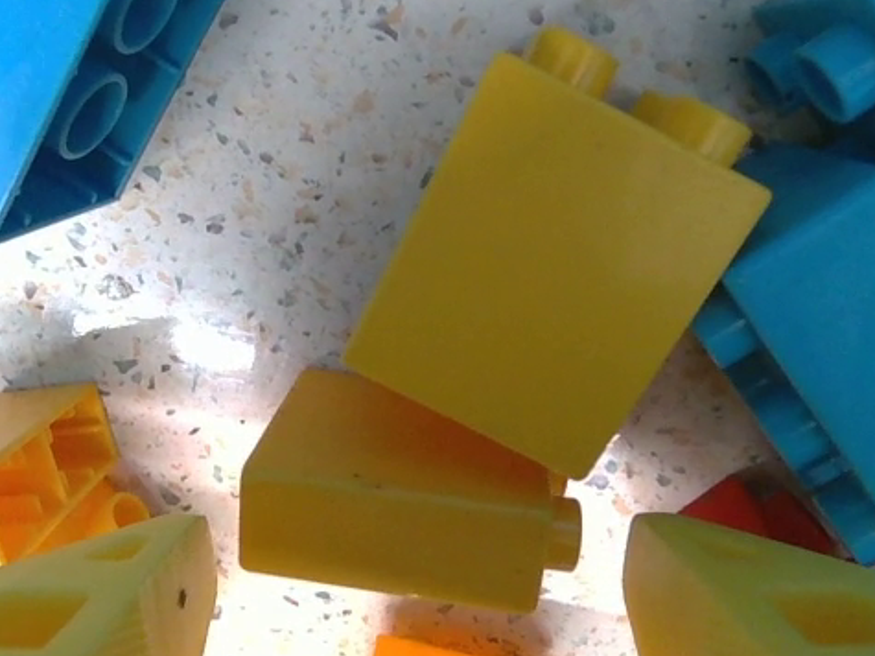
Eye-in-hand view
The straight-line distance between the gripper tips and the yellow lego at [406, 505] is 12 mm.
